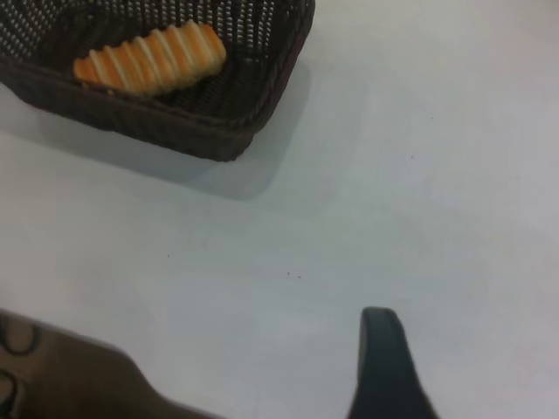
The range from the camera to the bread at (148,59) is 495 mm.
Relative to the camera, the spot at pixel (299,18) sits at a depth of 485 mm.
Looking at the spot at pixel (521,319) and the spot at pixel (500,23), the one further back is the spot at pixel (500,23).
